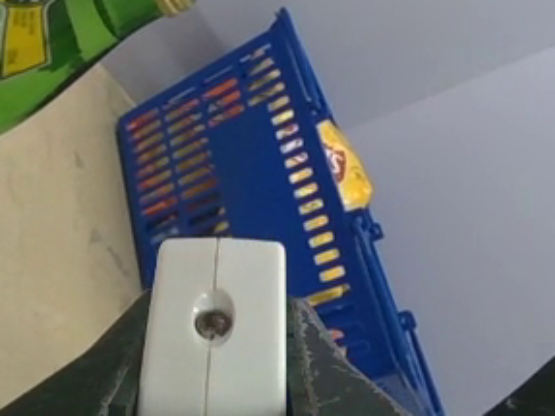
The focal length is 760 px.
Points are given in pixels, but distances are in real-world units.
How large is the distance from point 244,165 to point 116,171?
0.133m

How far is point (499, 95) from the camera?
0.987 m

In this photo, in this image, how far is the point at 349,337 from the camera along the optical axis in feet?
1.920

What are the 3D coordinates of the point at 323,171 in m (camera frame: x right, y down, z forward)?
(0.040, -0.032, 0.648)

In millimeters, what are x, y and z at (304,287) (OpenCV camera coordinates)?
(22, 64, 616)

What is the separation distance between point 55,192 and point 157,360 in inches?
19.63

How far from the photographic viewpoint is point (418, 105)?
3.331 ft

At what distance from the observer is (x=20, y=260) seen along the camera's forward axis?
1.609 feet

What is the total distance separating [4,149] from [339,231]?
0.267m

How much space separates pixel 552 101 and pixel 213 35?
44.6 centimetres

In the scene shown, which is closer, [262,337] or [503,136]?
[262,337]

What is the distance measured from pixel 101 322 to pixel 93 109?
0.805 ft

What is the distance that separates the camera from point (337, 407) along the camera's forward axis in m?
0.092

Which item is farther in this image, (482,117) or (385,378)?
(482,117)

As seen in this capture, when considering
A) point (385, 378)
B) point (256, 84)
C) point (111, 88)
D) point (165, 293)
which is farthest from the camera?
point (111, 88)

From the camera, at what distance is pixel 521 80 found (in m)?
0.987

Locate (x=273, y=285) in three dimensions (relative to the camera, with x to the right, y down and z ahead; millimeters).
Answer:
(-1, 11, 113)

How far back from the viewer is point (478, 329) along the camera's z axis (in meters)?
0.859

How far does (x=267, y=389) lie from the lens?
10.4 centimetres

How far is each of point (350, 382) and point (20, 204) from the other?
0.458 meters

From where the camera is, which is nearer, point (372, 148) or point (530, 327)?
point (530, 327)

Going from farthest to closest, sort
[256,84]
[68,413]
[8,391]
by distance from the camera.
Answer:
1. [256,84]
2. [8,391]
3. [68,413]

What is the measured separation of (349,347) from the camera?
583mm
